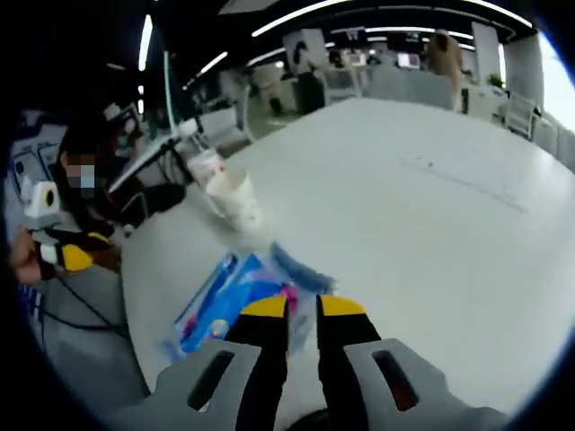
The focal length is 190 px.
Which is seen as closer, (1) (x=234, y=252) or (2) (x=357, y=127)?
(1) (x=234, y=252)

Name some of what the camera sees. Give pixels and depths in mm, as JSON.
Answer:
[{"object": "table", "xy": [431, 225], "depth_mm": 207}, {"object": "tissue pack", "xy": [225, 301], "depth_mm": 167}, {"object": "cup", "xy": [235, 197], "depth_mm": 236}]

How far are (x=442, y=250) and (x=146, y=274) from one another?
0.47m

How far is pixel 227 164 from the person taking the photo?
510 mm

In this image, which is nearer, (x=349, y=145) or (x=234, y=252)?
(x=234, y=252)

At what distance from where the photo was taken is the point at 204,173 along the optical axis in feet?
0.86

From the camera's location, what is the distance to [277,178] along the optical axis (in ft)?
1.25

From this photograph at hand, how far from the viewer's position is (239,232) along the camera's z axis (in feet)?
0.94

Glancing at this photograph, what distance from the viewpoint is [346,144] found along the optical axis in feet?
1.41

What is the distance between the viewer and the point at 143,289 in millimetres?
239

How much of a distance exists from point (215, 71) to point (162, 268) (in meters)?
4.66

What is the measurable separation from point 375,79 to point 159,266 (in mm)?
2704

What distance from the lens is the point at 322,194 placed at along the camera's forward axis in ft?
1.01

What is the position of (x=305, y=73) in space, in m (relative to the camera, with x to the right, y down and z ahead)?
(0.194, -2.401, 2.684)

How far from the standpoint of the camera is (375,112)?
1.926ft

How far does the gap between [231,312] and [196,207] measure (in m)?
0.29

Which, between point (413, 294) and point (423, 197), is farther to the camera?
point (423, 197)

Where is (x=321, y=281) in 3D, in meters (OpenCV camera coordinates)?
(0.025, 0.065, 0.169)
